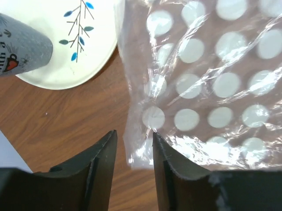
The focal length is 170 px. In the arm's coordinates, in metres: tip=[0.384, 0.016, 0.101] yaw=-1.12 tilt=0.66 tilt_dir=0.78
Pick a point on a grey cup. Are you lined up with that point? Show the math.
Grey cup: at (22, 44)
Where the gripper would land, going straight down: (152, 111)
Offset right in the picture ≈ -0.125 m
Offset up in the picture ≈ 0.081 m
Picture right, in the arm's axes = (cos(yaw), sin(yaw)) = (cos(-1.12), sin(-1.12)) = (0.436, -0.900)
Picture up, in the arm's axes = (-sin(yaw), cos(yaw)) = (0.900, 0.436)
Move = offset right × picture right + offset up × picture up = -0.125 × (0.436, -0.900) + 0.081 × (0.900, 0.436) = (0.018, 0.148) m
Goal = tip + move = (0.384, 0.016) + (0.018, 0.148) = (0.402, 0.164) m
Length of the move = √(0.018² + 0.148²) = 0.149 m
Lined up (within 0.02 m)? 0.149 ≥ 0.02, so no
